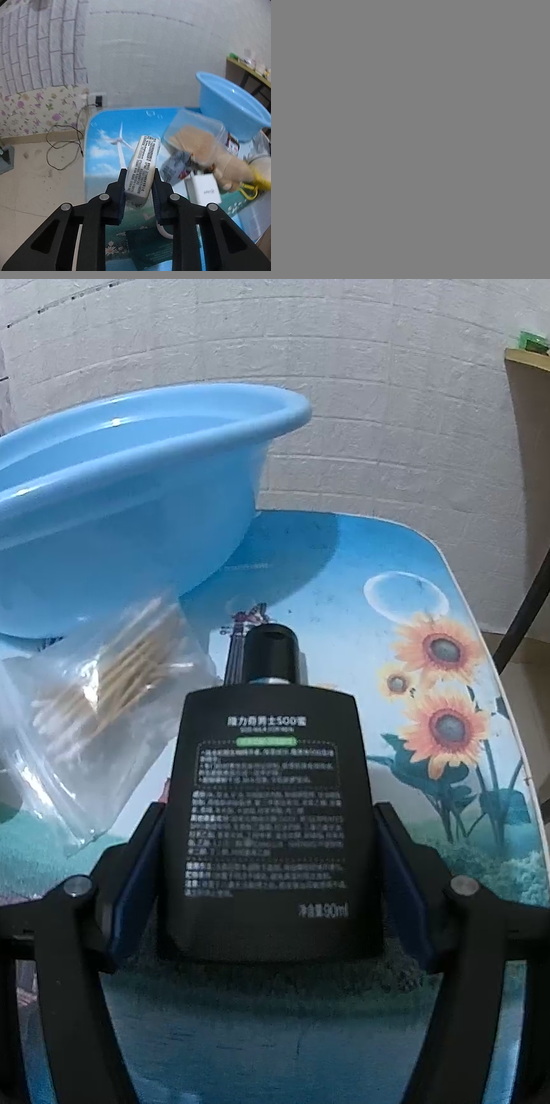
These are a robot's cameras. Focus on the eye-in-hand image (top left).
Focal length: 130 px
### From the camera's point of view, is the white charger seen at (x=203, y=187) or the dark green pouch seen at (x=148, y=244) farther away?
the white charger

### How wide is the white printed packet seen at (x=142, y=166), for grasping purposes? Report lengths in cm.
approximately 2.3 centimeters

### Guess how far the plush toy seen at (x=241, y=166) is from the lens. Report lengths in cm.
approximately 12.9 centimeters

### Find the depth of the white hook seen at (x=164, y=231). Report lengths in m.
approximately 0.117 meters

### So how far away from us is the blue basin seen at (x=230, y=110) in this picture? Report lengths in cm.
approximately 20.2 centimeters

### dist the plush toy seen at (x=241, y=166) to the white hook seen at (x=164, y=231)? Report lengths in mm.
approximately 131 millimeters

